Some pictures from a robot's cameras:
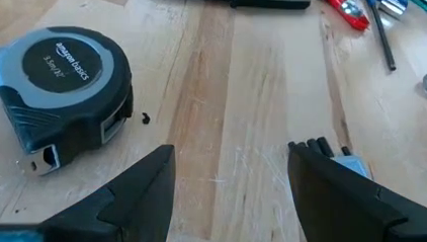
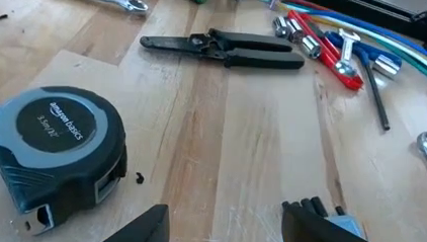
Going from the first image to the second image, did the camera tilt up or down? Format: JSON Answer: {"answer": "up"}
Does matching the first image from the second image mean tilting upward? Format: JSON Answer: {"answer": "no"}
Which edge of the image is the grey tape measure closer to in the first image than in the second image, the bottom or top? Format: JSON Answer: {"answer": "top"}
